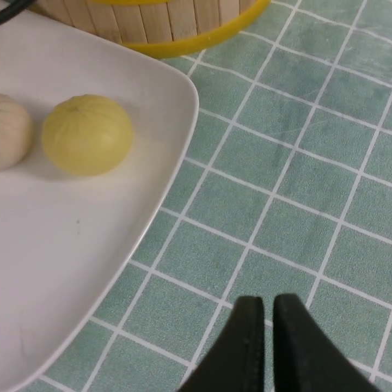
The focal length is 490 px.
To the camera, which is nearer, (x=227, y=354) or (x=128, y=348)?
(x=227, y=354)

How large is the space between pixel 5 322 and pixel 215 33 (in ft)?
0.809

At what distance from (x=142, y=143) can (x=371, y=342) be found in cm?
19.5

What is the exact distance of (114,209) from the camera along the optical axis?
12.78 inches

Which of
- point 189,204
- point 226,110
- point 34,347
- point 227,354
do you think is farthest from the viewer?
point 226,110

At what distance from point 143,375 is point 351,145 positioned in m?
0.204

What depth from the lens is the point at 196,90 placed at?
33.7 cm

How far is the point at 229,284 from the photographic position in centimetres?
30.4

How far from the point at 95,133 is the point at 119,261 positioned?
0.079 metres

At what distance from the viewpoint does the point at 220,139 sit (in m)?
0.350

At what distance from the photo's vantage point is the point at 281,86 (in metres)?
0.368

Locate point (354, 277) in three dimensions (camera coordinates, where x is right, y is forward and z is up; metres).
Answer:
(0.098, 0.297, -0.051)

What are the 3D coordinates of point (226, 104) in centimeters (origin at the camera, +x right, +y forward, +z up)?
(2.2, 36.2, 6.7)

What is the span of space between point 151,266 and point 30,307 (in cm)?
7.3

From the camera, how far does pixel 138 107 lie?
1.167 ft

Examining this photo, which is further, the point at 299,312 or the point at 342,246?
the point at 342,246

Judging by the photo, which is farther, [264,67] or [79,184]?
[264,67]

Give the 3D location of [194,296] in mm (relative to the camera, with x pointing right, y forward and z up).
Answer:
(-1, 303, -62)

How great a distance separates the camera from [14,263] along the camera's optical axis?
12.42 inches

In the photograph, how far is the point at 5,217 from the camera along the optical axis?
33.0cm

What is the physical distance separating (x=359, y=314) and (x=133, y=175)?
0.557ft

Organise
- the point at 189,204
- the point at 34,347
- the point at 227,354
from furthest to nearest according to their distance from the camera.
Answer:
the point at 189,204 > the point at 34,347 > the point at 227,354

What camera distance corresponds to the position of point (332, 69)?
14.58 inches
